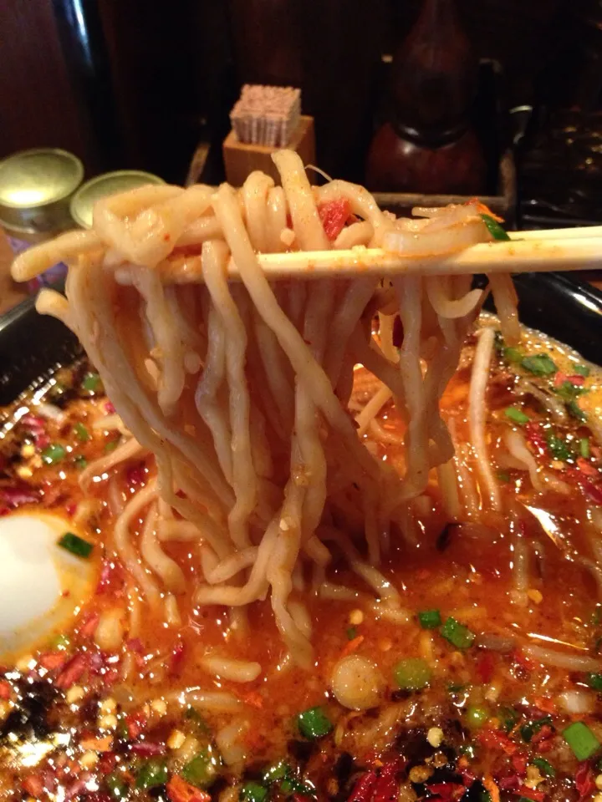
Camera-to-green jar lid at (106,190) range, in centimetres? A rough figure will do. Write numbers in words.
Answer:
seventy-three centimetres
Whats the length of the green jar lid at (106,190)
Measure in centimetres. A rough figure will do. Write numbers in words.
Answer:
six centimetres
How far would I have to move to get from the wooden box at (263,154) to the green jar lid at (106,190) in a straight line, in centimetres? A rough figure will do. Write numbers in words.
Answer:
eleven centimetres
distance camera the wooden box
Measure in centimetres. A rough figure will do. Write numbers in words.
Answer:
seventy-three centimetres
